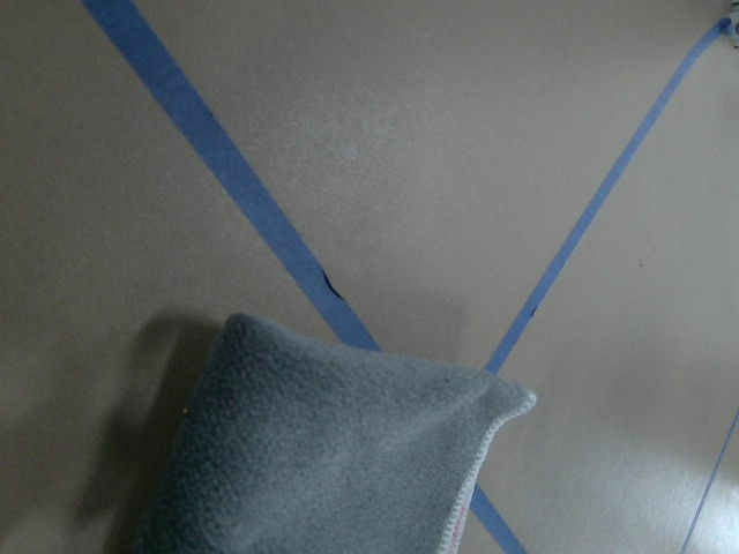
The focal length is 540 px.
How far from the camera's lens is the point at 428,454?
191mm

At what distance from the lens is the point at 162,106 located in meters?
0.14

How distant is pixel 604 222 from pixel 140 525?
0.869 feet

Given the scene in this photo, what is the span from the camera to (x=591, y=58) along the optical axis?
0.27 metres

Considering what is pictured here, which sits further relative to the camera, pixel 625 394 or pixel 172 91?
pixel 625 394

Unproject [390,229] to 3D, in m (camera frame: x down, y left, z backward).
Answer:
(-0.018, -0.008, -0.193)

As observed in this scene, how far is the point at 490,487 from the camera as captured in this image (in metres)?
0.26

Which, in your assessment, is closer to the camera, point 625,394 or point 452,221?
point 452,221

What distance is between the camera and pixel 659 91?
321 millimetres

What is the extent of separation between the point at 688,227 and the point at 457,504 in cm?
29.1

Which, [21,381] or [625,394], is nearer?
[21,381]

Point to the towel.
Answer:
[336,462]

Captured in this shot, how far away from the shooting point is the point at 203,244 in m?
0.15

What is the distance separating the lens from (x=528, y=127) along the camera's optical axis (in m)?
0.24

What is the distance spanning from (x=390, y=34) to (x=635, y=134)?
0.634 feet

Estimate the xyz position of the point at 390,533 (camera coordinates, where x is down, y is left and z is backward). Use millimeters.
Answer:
(90, -7, -188)

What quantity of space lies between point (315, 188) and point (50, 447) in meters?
0.10

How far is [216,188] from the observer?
0.15 metres
